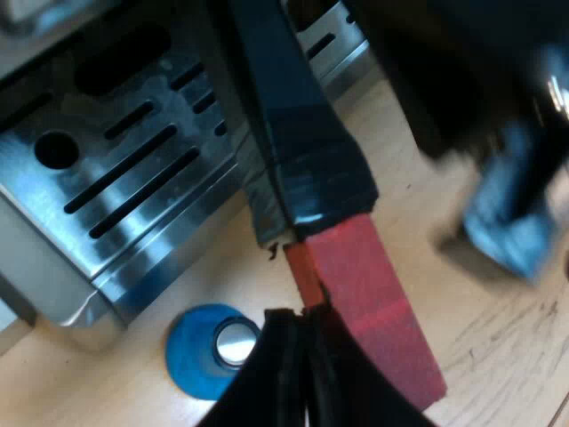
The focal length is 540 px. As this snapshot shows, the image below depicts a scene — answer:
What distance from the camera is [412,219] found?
363mm

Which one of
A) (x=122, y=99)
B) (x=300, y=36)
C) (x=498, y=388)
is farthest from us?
(x=498, y=388)

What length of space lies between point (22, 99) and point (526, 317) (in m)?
0.33

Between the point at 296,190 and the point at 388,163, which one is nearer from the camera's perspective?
the point at 296,190

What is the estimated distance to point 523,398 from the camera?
0.35 metres

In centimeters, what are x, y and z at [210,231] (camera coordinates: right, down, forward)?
(-4.3, 0.2, 28.7)

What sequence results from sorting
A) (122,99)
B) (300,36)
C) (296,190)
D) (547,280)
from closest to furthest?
(296,190) < (122,99) < (300,36) < (547,280)

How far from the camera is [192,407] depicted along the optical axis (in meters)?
0.29

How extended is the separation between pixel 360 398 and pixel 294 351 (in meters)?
0.02

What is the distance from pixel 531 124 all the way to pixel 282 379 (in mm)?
86

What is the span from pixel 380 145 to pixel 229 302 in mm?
151

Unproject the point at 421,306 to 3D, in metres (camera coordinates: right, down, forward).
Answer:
(0.084, 0.051, 0.349)

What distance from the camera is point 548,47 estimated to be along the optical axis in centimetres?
11.8

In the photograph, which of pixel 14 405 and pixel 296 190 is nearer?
pixel 296 190

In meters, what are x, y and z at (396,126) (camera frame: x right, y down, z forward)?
(0.074, -0.070, 0.379)

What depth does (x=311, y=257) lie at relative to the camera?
12.4cm

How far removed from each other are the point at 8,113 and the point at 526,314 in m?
0.34

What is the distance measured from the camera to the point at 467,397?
34.2 centimetres

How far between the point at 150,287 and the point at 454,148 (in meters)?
0.17

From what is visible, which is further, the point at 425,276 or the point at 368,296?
the point at 425,276

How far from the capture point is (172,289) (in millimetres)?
299

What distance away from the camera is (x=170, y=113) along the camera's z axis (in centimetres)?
26.5

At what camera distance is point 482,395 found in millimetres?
346
